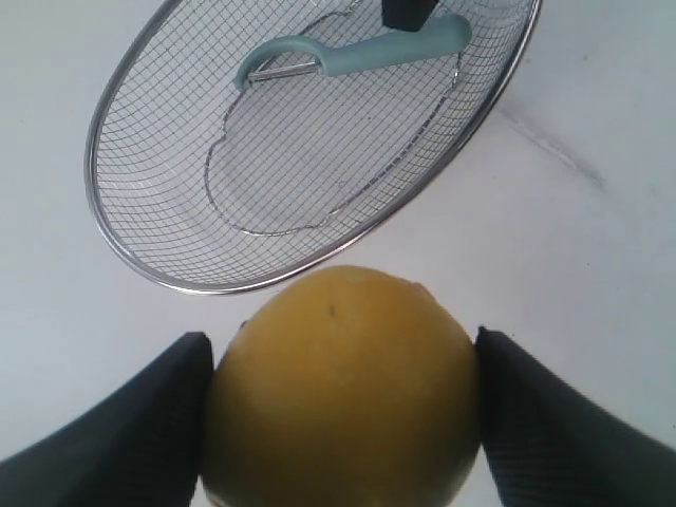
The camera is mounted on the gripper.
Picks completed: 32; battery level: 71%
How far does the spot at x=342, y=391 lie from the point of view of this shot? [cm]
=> 9.0 cm.
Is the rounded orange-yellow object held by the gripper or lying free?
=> Held by the gripper
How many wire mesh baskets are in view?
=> One
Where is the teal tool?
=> The teal tool is in the wire mesh basket.
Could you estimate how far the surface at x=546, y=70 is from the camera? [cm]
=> 33.3 cm.
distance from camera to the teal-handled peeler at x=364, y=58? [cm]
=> 35.8 cm.
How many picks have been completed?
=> 32 picks have been completed.
